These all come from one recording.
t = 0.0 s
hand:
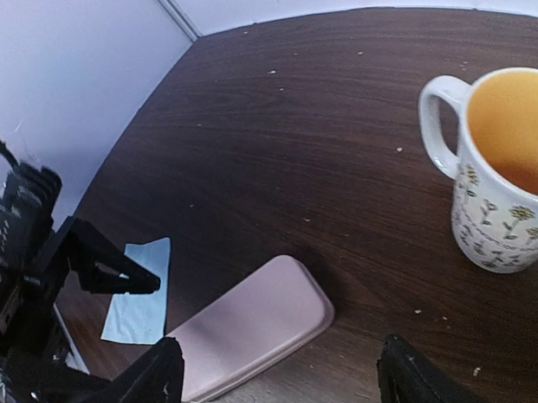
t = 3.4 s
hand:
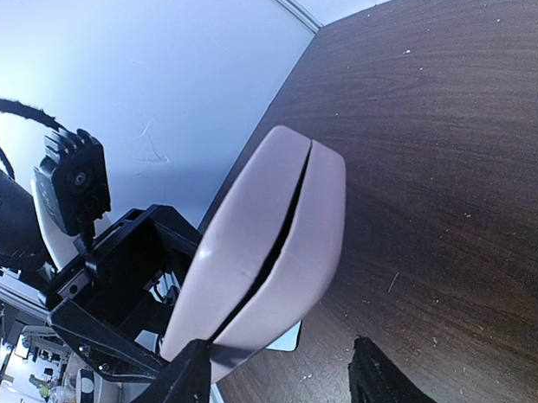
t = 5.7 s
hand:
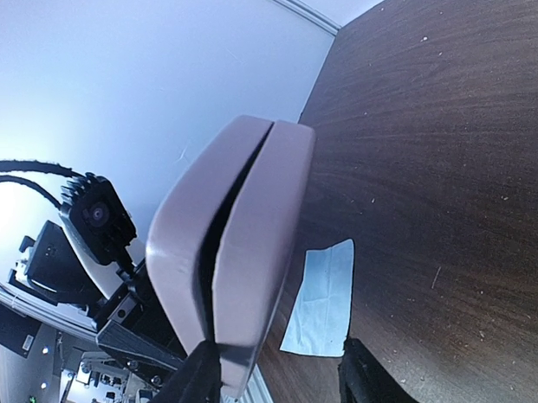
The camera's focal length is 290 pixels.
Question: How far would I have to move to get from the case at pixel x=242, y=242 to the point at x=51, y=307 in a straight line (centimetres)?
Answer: 80.9 cm

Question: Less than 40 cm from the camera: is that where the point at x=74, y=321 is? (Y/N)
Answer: N

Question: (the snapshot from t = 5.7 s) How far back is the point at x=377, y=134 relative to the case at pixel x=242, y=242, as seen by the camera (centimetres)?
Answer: 29.0 cm

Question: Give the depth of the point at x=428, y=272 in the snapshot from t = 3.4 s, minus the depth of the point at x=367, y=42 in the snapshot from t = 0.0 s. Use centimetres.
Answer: -15.8 cm

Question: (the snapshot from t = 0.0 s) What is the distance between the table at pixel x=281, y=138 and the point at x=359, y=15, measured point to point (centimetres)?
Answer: 27.9 cm

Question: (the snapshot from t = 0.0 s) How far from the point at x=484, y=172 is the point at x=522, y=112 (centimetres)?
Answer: 7.3 cm

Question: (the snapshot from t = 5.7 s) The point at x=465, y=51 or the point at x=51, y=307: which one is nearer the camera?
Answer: the point at x=465, y=51

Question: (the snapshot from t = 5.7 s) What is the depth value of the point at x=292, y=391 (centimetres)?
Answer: 30.5 cm

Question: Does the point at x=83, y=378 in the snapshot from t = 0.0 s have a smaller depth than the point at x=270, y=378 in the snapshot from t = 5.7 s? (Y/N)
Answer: Y

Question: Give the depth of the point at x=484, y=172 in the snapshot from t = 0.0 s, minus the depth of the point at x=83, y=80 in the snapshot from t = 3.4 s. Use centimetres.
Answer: -41.0 cm

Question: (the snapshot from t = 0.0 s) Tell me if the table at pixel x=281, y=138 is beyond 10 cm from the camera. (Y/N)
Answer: Y

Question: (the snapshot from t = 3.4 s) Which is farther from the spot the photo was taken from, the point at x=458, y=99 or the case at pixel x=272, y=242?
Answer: the point at x=458, y=99

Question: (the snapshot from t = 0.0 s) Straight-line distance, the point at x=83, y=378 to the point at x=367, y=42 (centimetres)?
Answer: 47.2 cm

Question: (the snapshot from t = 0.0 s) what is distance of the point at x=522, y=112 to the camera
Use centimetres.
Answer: 12.4 cm

